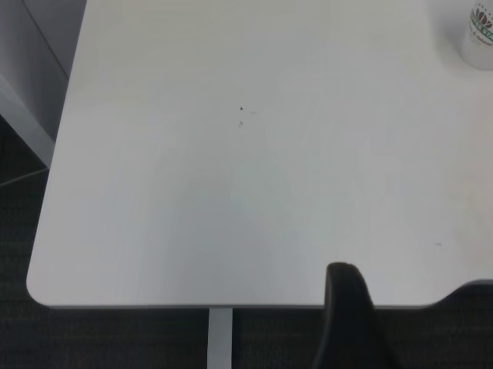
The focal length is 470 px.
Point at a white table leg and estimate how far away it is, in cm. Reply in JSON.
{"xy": [219, 342], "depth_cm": 127.2}
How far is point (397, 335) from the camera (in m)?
1.282
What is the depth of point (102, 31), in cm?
64.9
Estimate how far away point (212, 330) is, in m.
1.286
